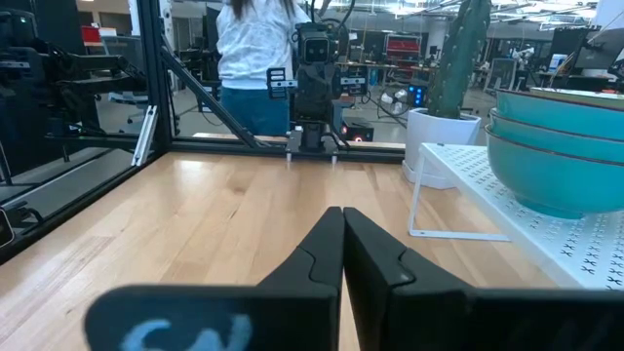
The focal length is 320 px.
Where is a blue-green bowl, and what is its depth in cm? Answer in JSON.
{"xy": [560, 115], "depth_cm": 19.9}
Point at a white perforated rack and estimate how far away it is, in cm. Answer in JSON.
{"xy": [575, 247], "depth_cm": 21.8}
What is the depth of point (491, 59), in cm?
362.8
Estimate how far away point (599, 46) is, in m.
2.02
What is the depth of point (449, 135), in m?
0.66
